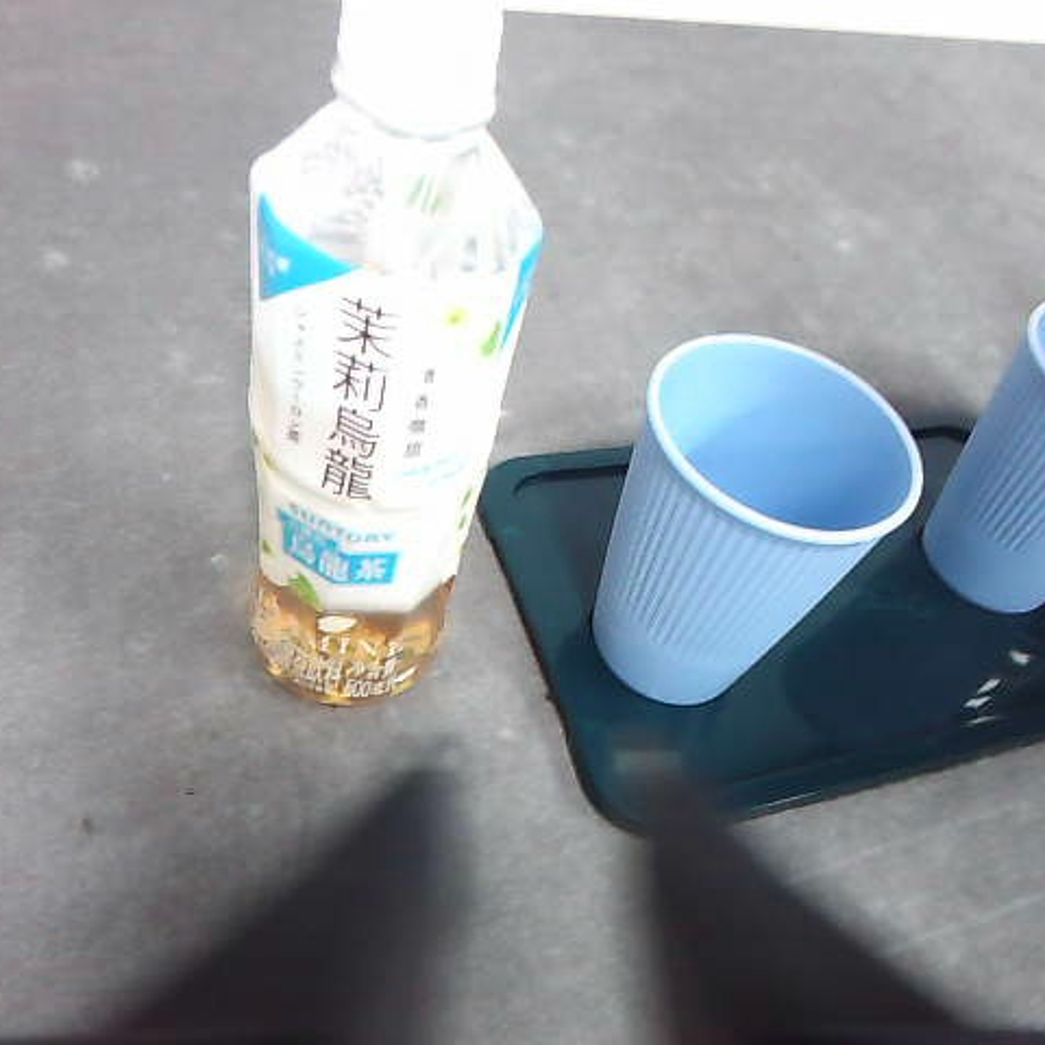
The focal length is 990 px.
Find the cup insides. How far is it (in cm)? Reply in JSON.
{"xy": [787, 436], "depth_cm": 33.1}
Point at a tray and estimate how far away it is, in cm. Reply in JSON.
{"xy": [874, 721], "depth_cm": 36.2}
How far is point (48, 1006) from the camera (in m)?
0.251
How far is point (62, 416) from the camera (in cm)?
37.4
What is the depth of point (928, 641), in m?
0.392
